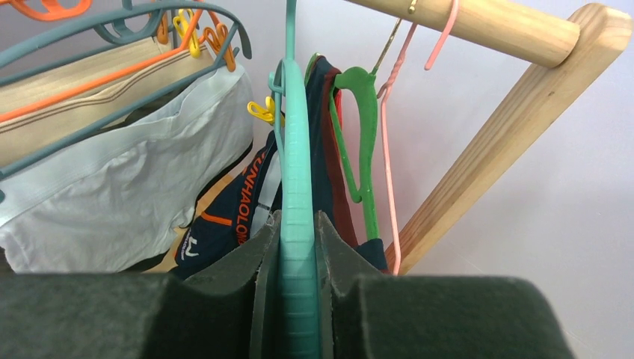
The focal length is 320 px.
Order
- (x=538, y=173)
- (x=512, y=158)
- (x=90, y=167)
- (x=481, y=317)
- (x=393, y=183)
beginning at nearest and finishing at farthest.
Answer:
1. (x=481, y=317)
2. (x=512, y=158)
3. (x=90, y=167)
4. (x=538, y=173)
5. (x=393, y=183)

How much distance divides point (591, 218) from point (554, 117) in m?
0.228

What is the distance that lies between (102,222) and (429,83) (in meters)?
0.403

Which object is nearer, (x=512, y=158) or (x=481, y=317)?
(x=481, y=317)

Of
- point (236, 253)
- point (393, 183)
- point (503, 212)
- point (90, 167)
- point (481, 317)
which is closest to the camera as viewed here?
point (481, 317)

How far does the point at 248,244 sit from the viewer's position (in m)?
0.102

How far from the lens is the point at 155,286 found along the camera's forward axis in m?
0.033

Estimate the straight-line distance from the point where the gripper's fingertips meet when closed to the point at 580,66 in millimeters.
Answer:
196

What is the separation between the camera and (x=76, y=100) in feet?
1.016

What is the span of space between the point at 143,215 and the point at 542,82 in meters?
0.417

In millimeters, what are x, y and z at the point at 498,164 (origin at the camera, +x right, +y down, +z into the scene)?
(147, -11, 255)

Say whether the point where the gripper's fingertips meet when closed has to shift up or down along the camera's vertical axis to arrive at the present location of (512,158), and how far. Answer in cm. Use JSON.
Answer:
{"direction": "up", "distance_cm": 3.4}

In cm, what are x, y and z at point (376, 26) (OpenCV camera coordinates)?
(8.1, -19.6, 41.6)

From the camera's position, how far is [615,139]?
319 millimetres

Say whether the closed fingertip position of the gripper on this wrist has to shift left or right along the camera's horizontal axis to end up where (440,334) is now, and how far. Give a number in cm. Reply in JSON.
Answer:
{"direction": "right", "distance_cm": 1.8}

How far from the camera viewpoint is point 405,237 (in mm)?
379

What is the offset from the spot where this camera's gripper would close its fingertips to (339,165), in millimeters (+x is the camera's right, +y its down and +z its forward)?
(31, -31, 173)

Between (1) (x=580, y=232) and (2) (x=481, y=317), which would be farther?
(1) (x=580, y=232)

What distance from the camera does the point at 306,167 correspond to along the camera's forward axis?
5.29 inches

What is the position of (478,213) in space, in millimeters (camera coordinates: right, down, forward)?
(228, 50, 442)

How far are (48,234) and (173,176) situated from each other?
0.561 ft

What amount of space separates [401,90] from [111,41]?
13.02 inches

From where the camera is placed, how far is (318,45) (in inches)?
18.86

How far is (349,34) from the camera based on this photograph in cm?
44.2

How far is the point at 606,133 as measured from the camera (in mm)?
321

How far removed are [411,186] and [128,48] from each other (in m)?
0.418
